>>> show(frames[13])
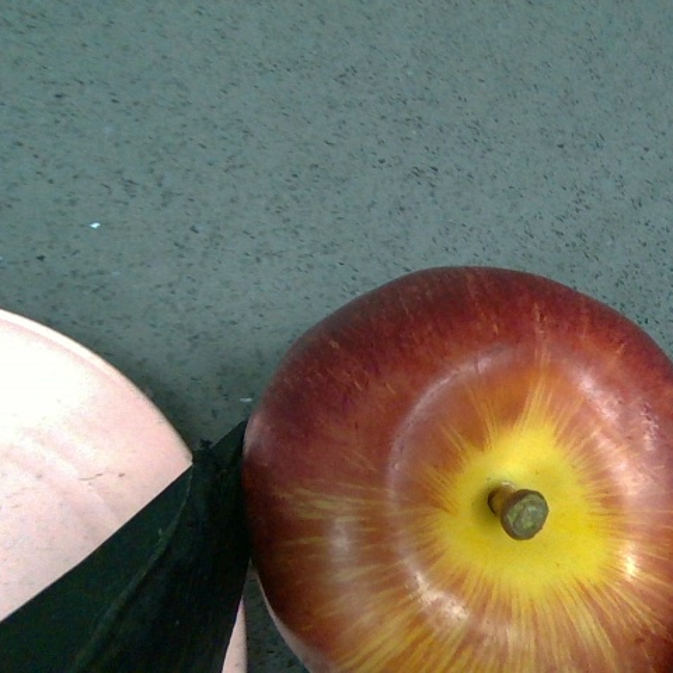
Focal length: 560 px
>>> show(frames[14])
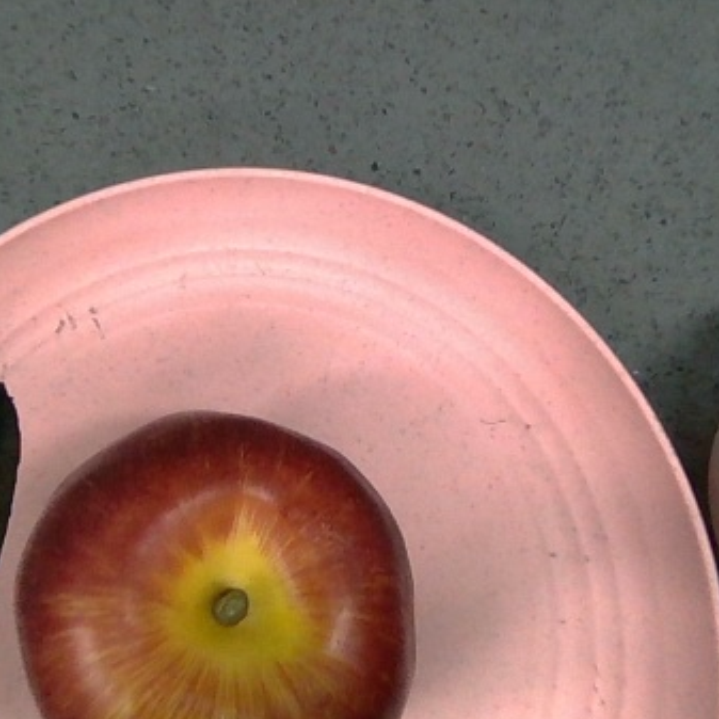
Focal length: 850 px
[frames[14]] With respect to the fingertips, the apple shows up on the left side of the frame.
